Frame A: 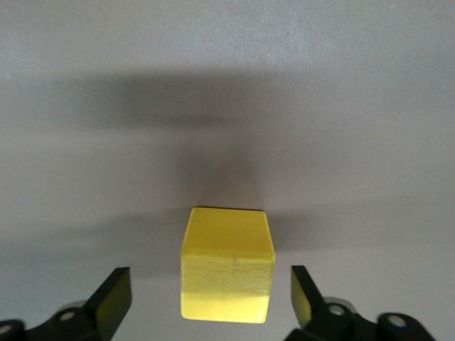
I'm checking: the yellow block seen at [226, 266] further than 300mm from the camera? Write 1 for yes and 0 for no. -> 0
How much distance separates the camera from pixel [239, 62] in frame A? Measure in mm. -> 147mm
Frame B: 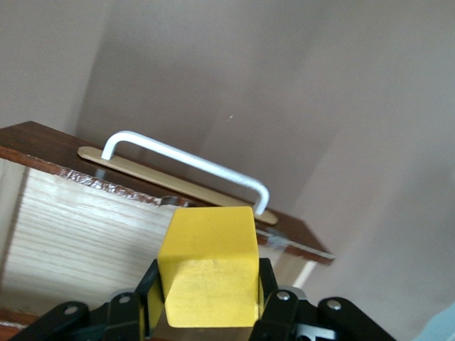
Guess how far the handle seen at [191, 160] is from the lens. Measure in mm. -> 255mm
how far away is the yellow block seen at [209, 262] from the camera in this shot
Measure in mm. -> 131mm
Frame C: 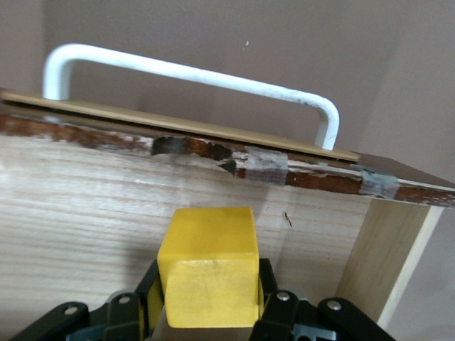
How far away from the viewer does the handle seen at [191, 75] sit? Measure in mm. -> 145mm
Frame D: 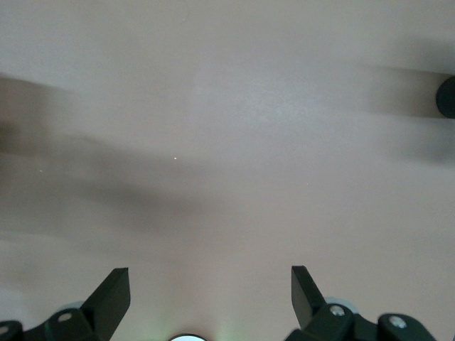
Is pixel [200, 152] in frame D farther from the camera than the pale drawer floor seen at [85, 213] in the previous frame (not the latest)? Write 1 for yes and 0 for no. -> 1
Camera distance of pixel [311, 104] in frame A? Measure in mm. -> 155mm
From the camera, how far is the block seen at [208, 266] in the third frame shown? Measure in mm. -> 125mm
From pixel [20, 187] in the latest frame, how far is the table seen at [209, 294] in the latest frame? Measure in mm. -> 519mm
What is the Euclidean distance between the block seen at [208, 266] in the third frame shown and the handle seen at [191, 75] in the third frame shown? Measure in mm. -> 97mm
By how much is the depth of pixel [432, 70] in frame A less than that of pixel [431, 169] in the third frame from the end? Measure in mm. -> 319mm
